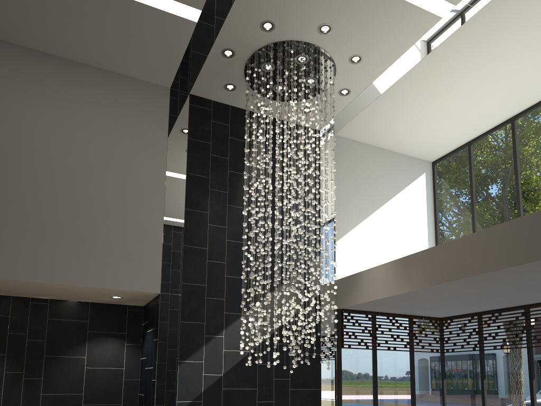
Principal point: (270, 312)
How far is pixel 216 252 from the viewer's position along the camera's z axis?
683 cm

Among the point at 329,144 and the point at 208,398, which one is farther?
the point at 329,144

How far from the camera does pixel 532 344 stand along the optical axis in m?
6.90

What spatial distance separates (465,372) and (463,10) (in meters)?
5.42

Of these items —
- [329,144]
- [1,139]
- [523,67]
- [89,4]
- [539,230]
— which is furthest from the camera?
[329,144]

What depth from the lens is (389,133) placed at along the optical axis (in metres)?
8.03

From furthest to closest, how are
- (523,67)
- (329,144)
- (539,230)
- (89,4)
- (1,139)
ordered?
(329,144) → (523,67) → (1,139) → (89,4) → (539,230)

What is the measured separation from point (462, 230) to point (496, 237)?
11.8 ft

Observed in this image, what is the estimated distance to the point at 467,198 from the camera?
27.0 feet

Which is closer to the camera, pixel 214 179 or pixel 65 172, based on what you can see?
pixel 65 172

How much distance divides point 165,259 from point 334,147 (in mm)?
3763

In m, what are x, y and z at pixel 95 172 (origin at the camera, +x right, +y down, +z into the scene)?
(-2.39, -1.92, 6.22)

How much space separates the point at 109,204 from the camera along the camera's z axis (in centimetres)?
624

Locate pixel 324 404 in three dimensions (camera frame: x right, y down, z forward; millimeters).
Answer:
(859, 1476, 7299)

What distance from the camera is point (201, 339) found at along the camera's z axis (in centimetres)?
656

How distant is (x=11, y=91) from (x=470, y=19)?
19.1 ft

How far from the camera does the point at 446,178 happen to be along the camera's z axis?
8714 mm

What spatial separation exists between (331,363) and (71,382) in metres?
4.07

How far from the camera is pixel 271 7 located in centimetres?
535

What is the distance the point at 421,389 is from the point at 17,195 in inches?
276

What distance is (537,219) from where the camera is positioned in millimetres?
4501

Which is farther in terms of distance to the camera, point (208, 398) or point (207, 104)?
point (207, 104)

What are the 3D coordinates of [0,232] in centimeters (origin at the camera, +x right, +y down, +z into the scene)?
(-334, -99, 563)
